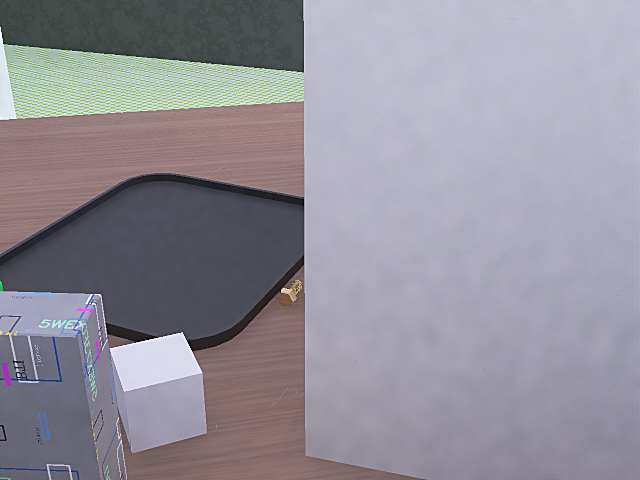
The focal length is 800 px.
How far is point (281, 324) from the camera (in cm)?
70.7
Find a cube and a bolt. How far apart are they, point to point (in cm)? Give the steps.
Cube: at (158, 391), depth ≈ 54.6 cm
Bolt: at (289, 294), depth ≈ 72.5 cm
Gap across the image ≈ 9.9 cm
Depth gap = 72.5 − 54.6 = 17.9 cm
Total distance = √(gap across the image² + depth gap²) = √(9.9² + 17.9²) = 20.5 cm
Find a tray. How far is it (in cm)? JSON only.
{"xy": [168, 256], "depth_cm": 81.1}
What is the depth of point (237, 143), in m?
1.110
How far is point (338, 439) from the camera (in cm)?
54.4
